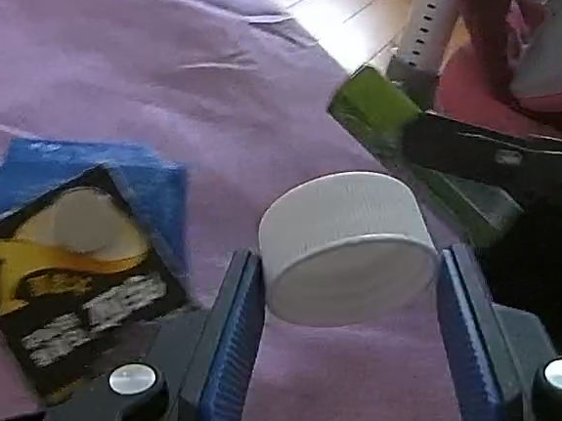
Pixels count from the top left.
<question>A puck slides from the green box located at (380, 102) horizontally toward the right border of the image. Will it go over the image's central vertical line?</question>
<answer>no</answer>
<question>Which direction, right or left from the camera's perspective, does the blue wrapper travel if someone pushes it directly toward the white round cap located at (348, 248)?</question>
<answer>right</answer>
<question>If the blue wrapper started tipping sideways toward the white round cap located at (348, 248), which side of the blue wrapper, left or right as the camera sees it, would need a brace?</question>
<answer>right</answer>
<question>If this scene were split into depth-ordered layers for compositing, would the layer for the white round cap located at (348, 248) sit below the layer for the blue wrapper?</question>
<answer>no</answer>
<question>If the white round cap located at (348, 248) and the blue wrapper were towed in a line straight toward the camera, would the white round cap located at (348, 248) be in front?</question>
<answer>yes</answer>
